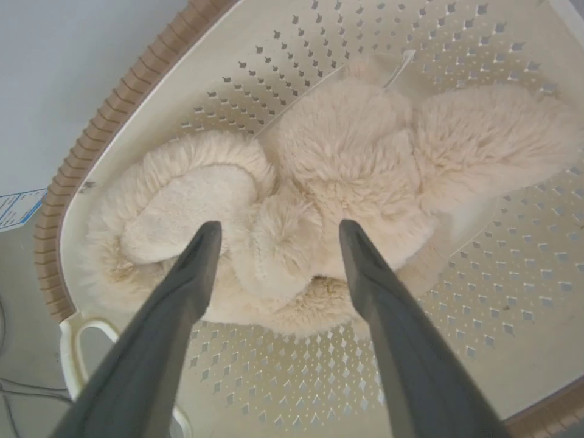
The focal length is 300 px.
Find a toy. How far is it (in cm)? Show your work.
Position in the image: (351, 158)
Opposite edges: (100, 303), (561, 100)
Apparent size = √((561 − 100)² + (303 − 100)²) = 504 px
Physical size ≈ 26.3 cm
Depth = focal length × physical size / apparent size = 300 × 26.3 / 504 = 15.7 cm
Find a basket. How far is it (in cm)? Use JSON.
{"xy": [509, 255], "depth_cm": 19.9}
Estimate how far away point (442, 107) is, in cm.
14.9
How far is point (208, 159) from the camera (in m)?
0.157
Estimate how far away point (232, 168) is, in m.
0.159
